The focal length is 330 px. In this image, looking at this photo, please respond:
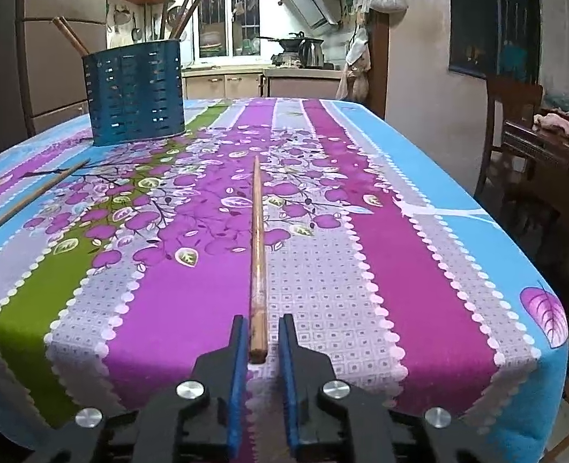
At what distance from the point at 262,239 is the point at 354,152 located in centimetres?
22.3

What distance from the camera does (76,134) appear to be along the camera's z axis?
1.739 ft

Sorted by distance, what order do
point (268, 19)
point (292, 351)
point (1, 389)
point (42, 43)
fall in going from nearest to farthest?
point (292, 351) → point (1, 389) → point (42, 43) → point (268, 19)

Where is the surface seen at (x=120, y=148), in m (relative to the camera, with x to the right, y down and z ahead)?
(-0.219, -0.115, 0.396)

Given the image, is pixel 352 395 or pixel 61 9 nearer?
pixel 352 395

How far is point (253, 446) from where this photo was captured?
120 mm

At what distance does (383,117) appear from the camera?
155.2 cm

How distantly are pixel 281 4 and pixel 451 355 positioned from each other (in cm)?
387.6

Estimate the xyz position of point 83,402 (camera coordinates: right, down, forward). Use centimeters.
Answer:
(-9.8, 8.3, 12.3)

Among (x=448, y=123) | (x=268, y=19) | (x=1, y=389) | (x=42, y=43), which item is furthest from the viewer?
(x=268, y=19)

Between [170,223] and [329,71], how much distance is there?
176.7 centimetres

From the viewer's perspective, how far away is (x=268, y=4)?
3031mm

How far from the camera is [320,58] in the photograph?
2025 millimetres

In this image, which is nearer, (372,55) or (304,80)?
(372,55)

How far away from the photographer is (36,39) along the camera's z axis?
2.370 feet

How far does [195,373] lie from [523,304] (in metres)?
0.171

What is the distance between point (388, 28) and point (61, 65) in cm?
143.8

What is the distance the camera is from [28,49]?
700 millimetres

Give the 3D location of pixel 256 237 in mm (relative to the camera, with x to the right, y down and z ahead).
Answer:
(-16, 3, 191)

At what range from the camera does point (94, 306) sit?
0.461 ft

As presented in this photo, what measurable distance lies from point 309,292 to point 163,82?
37.7 cm

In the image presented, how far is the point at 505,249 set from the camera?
0.195 m

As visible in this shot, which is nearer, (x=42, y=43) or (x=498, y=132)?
(x=42, y=43)
